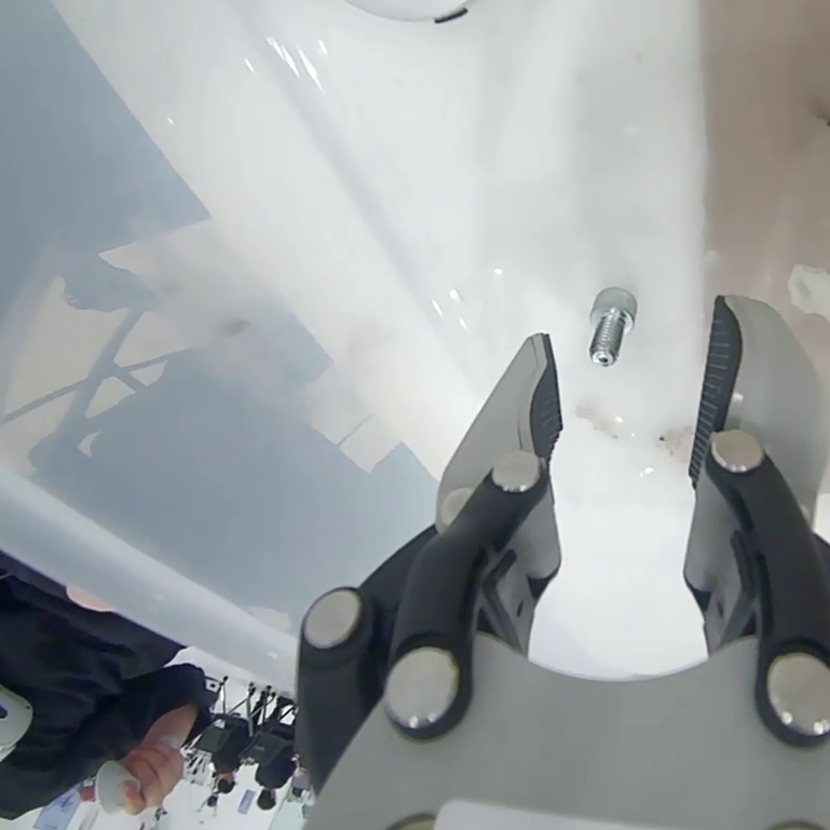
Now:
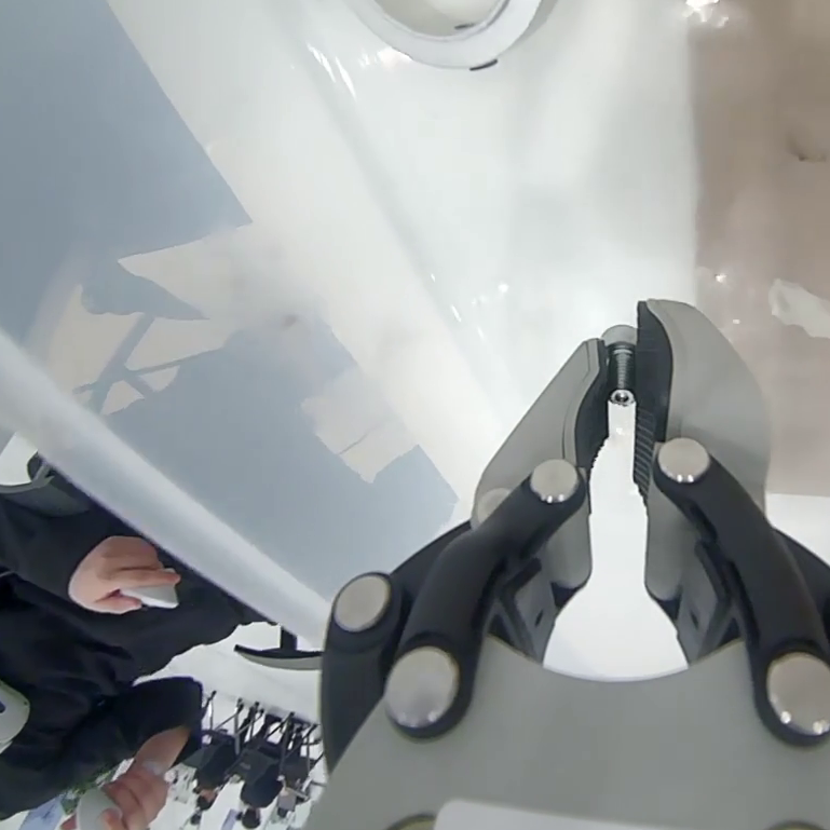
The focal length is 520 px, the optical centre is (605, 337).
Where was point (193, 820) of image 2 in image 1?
[210, 802]
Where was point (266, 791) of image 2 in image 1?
[280, 772]
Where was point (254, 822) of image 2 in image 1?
[269, 803]
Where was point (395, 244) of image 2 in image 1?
[364, 232]
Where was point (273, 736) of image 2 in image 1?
[286, 718]
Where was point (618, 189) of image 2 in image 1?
[615, 163]
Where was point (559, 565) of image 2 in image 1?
moved
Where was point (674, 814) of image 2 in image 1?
on the gripper
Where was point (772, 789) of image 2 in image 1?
on the gripper
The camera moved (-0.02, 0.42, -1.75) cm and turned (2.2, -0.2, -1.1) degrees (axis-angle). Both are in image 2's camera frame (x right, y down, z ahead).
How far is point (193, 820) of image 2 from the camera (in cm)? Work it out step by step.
Same point in image 1: (210, 802)
Lens distortion: too large to triangulate
Depth by eye ≈ 368.9 cm
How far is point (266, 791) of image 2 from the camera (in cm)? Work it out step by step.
Same point in image 1: (280, 772)
Lens distortion: too large to triangulate
Depth by eye ≈ 371.0 cm
